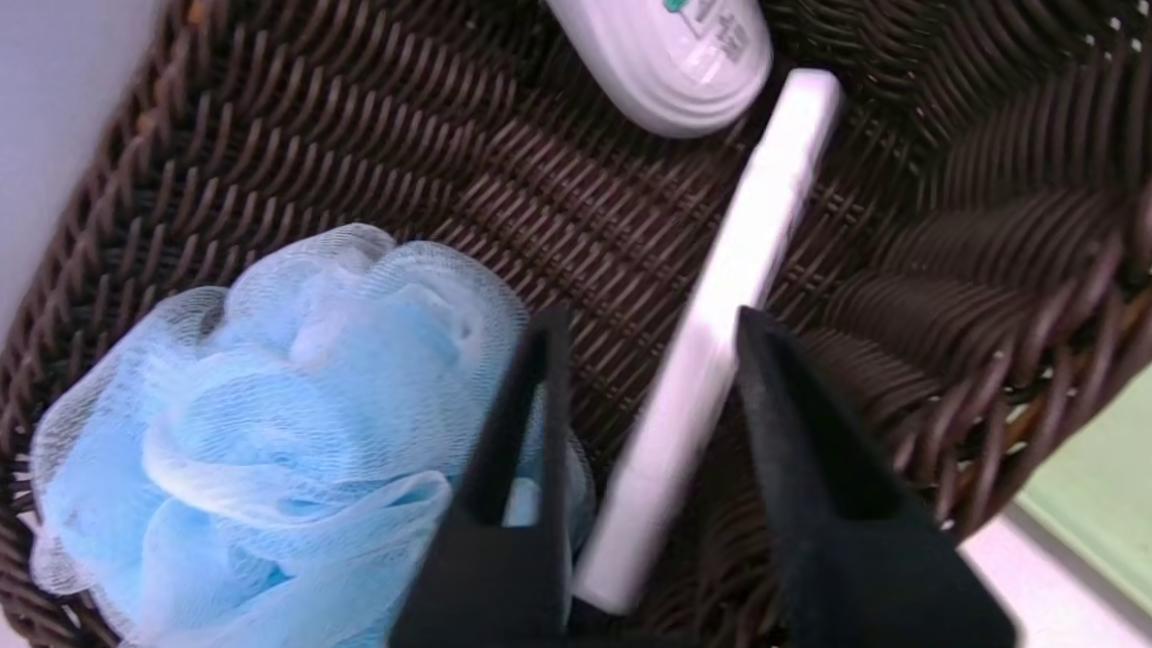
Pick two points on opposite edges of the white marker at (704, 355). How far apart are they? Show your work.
Real size ≈ 15.9 cm
Endpoints: (596, 605), (827, 72)
Apparent size = √((827 - 596)² + (605 - 72)²) = 581 px
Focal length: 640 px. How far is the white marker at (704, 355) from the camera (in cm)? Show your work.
Distance from the camera = focal length · real size / apparent size = 640 · 15.9 / 581 = 17.5 cm
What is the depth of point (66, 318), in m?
0.175
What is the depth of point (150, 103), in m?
0.158
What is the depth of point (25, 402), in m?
0.184
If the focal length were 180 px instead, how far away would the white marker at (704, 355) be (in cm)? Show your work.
Distance from the camera = focal length · real size / apparent size = 180 · 15.9 / 581 = 4.9 cm
